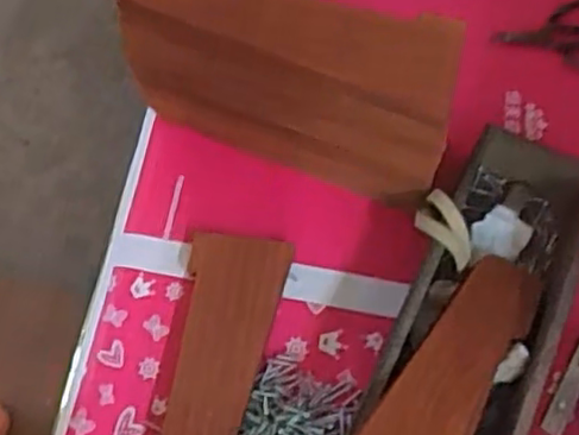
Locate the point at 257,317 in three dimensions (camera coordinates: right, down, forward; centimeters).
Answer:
(-2.5, 7.6, 58.1)

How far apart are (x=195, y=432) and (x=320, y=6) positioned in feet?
1.024

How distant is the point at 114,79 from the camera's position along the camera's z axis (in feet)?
4.720

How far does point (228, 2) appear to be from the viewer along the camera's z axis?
0.506 metres

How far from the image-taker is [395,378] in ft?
1.651

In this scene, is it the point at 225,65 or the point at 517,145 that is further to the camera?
the point at 517,145

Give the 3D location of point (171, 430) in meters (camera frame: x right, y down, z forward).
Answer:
(-0.085, 0.152, 0.550)

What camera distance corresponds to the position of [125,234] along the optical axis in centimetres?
60.5

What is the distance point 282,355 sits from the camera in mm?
576

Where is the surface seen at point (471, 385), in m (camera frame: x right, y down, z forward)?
(0.116, 0.107, 0.504)

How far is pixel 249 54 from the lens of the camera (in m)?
0.506

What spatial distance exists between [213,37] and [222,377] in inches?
9.76

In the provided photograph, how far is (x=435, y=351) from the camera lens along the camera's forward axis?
1.684ft

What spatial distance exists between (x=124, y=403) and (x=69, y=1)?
1.126m

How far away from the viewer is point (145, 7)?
19.84 inches

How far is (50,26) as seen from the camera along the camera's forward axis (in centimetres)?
146.0

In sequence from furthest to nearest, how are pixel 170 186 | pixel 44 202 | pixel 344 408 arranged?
pixel 44 202 → pixel 170 186 → pixel 344 408

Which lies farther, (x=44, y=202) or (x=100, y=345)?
(x=44, y=202)

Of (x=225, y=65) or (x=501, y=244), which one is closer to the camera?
(x=225, y=65)

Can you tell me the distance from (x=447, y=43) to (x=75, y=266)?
39.49 inches

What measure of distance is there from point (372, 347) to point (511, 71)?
29.0cm

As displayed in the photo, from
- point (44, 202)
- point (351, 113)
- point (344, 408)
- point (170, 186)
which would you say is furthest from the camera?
point (44, 202)

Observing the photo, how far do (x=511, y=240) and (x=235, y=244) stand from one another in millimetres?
214
